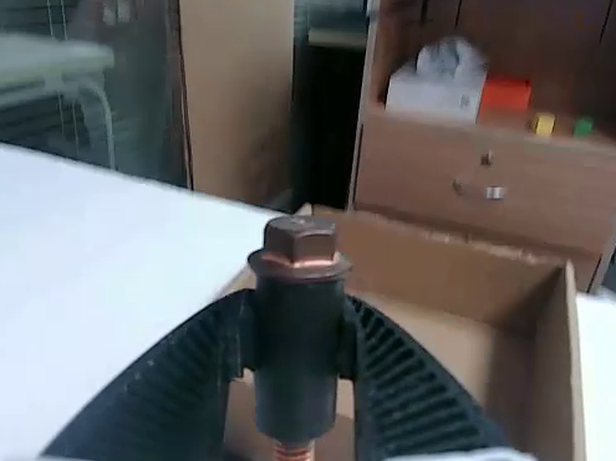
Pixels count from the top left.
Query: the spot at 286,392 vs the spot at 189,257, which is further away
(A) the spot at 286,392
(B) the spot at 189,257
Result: B
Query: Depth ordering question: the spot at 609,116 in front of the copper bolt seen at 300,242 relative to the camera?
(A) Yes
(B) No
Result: B
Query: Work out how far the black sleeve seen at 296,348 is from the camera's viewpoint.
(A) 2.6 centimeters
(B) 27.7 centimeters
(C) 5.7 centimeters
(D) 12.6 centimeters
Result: D
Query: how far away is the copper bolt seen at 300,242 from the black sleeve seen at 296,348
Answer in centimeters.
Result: 2.4 centimeters
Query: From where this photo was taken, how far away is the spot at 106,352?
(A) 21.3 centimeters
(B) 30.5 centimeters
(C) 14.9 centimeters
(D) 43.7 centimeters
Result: B
